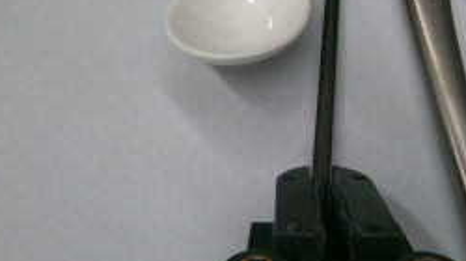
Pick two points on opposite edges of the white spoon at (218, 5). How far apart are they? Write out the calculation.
Actual size ≈ 4.1 cm
Edges: (170, 5), (308, 5)
Size in pixels = 308 - 170 = 138 px
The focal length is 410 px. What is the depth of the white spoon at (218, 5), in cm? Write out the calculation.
Depth = focal length * actual size / size in pixels = 410 * 4.1 / 138 = 12.2 cm
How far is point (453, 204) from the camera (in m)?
0.11
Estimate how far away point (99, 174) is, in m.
0.12
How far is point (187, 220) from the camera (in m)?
0.11
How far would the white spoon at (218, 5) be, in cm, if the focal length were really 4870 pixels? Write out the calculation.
Depth = focal length * actual size / size in pixels = 4870 * 4.1 / 138 = 144.7 cm
